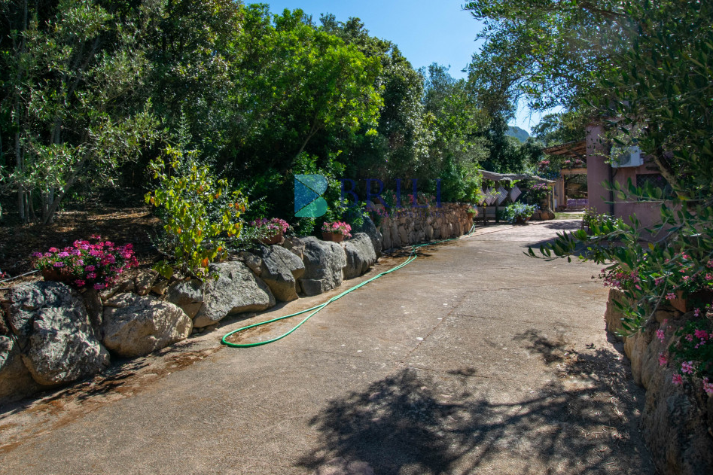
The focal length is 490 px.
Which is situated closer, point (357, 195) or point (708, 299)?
point (708, 299)

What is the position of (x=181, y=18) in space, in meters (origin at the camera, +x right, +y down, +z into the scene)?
(-2.98, -3.76, 8.21)

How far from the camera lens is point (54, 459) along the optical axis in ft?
12.3

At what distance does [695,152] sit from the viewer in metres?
2.43

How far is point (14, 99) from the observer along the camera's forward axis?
611 centimetres

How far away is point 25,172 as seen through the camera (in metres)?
5.97

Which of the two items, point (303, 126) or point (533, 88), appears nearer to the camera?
point (533, 88)

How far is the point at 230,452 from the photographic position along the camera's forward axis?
3808 mm

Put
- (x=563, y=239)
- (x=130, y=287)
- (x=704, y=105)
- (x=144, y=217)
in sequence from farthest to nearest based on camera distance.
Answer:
(x=144, y=217) → (x=130, y=287) → (x=563, y=239) → (x=704, y=105)

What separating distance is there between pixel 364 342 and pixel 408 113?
31.2ft

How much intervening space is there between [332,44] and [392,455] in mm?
8693

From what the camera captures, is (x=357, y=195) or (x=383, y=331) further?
(x=357, y=195)

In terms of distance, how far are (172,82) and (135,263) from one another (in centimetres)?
359

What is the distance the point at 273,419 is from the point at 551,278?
663 centimetres

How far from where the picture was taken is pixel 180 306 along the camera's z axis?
20.5 ft

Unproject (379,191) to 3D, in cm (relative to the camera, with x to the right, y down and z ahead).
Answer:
(64, -132, 1360)

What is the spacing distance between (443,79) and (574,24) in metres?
22.7

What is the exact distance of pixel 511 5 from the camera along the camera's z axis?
5165 millimetres

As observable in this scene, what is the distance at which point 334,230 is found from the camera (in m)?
9.93

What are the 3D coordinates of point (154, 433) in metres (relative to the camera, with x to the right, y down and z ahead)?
(-1.59, 1.53, 4.11)

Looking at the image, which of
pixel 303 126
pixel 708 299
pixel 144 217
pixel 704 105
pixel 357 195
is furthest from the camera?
pixel 357 195

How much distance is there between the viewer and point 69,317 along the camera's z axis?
5.06m

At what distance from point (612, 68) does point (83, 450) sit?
4.60 m
